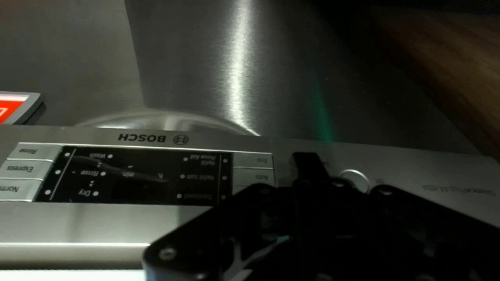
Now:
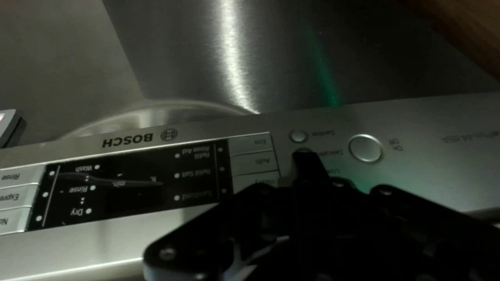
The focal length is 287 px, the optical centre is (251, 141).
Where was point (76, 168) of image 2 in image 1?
[91, 154]
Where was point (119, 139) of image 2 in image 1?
[135, 136]
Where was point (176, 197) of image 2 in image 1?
[179, 195]
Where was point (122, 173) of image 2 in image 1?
[132, 165]
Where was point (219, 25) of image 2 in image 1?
[237, 56]
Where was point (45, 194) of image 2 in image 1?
[57, 172]
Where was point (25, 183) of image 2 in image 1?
[41, 158]
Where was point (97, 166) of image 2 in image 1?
[110, 155]
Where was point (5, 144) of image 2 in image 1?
[25, 122]
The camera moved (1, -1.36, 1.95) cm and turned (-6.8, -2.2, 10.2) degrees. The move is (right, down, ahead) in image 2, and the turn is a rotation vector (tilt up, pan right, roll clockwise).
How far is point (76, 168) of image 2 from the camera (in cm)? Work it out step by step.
Match in image 1: (91, 154)
Lens distortion: small
With the camera's turn undone = (91, 154) rotated by (6.8, 2.2, -10.2) degrees = (107, 147)
Parallax in x = 107 - 76 = 31 px
Pixels from centre = 107 - 251 = -144 px
Depth = (focal length · move right - pixels from centre · move ahead) / parallax = (287 · 1 - (-144) · 1.95) / 31 = (287 - (-280.8)) / 31 = 567.8 / 31 = 18.3 cm
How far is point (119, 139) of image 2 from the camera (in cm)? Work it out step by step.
Match in image 1: (135, 136)
Lens distortion: small
With the camera's turn undone = (135, 136) rotated by (6.8, 2.2, -10.2) degrees = (145, 122)
Parallax in x = 145 - 119 = 26 px
Pixels from centre = 145 - 251 = -106 px
Depth = (focal length · move right - pixels from centre · move ahead) / parallax = (287 · 1 - (-106) · 1.95) / 26 = (287 - (-206.7)) / 26 = 493.7 / 26 = 19.0 cm
